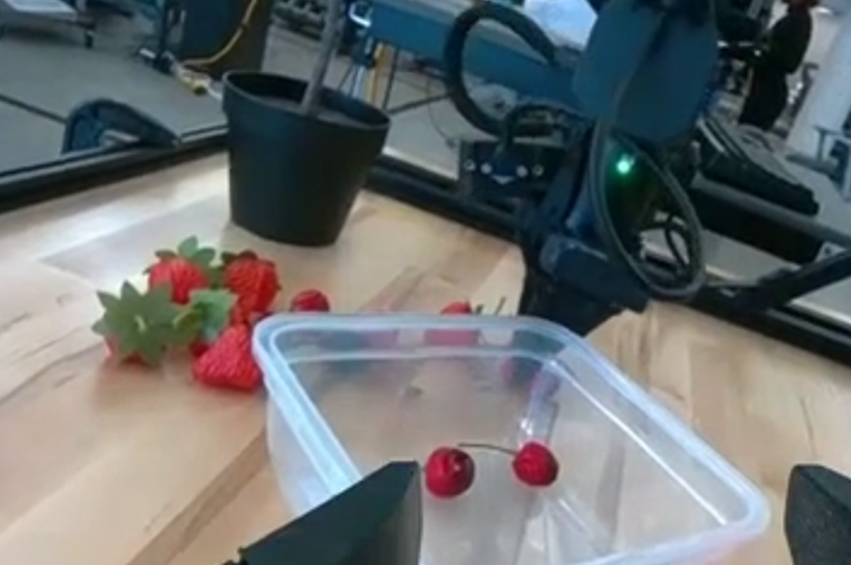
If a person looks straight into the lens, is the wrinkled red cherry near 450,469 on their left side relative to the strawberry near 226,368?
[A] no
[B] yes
B

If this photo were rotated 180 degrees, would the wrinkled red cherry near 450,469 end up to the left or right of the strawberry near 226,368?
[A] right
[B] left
B

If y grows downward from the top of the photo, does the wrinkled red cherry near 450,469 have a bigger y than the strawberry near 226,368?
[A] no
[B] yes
B

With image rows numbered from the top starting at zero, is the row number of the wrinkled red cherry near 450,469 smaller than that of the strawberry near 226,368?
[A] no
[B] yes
A

